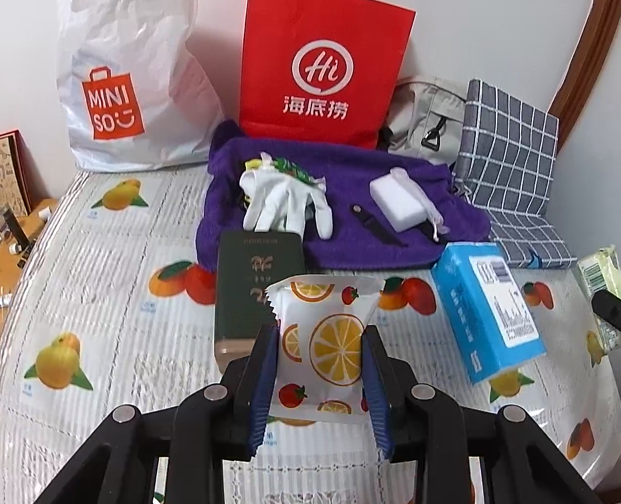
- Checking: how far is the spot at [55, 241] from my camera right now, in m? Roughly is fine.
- roughly 0.30 meters
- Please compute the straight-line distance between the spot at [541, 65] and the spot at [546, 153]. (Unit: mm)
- roughly 242 millimeters
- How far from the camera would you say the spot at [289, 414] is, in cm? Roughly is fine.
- roughly 11 centimeters
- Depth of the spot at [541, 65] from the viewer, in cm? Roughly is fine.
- roughly 46 centimeters
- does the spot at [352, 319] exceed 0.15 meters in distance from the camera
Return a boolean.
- false
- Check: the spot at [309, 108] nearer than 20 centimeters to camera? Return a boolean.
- false
